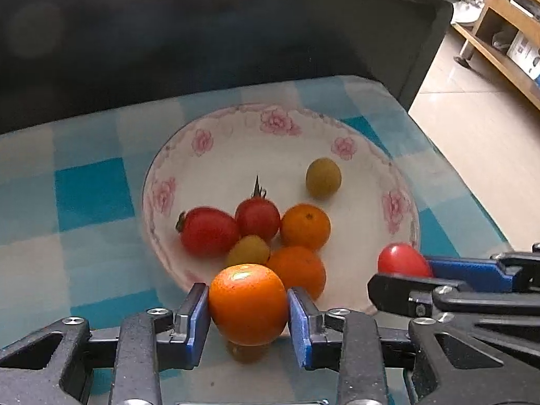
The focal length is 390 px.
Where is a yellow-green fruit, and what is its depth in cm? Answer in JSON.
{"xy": [323, 178], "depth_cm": 27.5}
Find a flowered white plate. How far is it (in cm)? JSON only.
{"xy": [210, 164], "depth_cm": 28.6}
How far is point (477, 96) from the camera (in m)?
1.078
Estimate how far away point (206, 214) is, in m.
0.231
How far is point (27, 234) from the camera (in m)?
0.241
